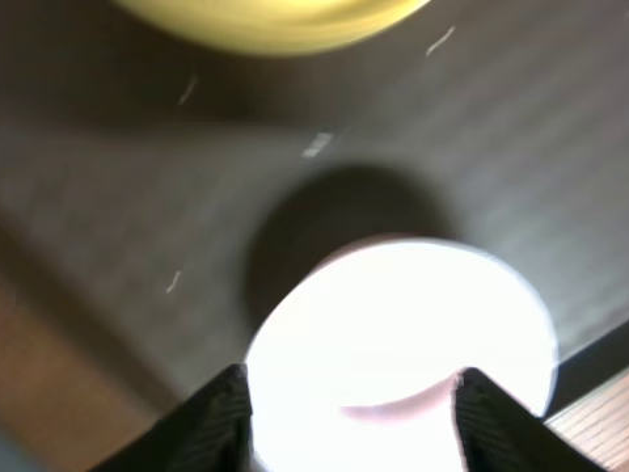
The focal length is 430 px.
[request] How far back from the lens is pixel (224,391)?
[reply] Roughly 0.080 m.
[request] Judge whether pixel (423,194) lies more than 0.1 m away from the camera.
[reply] Yep.
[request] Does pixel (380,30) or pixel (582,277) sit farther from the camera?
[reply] Pixel (582,277).
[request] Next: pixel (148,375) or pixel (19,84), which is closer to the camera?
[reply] Pixel (19,84).
